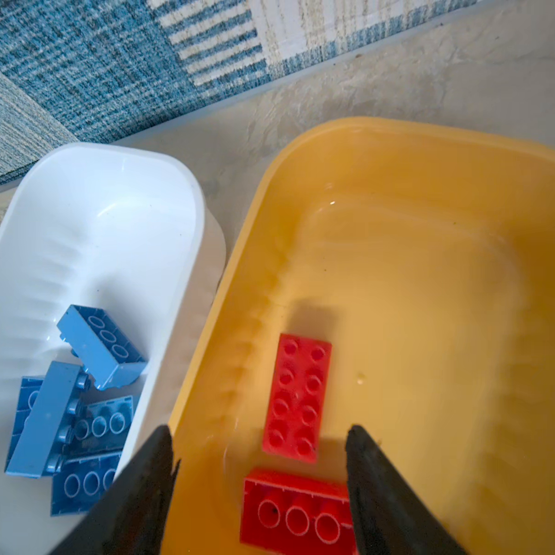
Input: If the blue brick at <114, 363> were moved to the other side of the red lego at <290, 438>, which way would it travel in the picture, right or left?
Output: right
Input: In a frame centered on the red lego at <290, 438> with image x pointing right, is the x coordinate of the blue brick at <114, 363> negative or positive?
Output: negative
